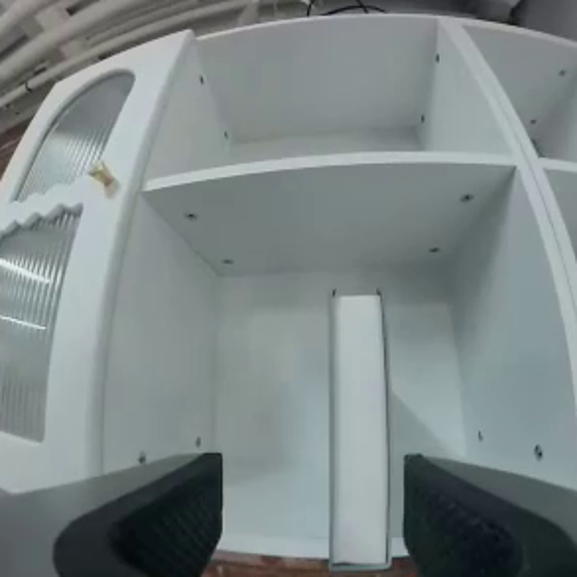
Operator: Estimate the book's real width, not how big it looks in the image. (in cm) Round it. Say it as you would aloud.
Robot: three centimetres
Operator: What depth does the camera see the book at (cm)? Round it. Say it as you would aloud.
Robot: sixteen centimetres
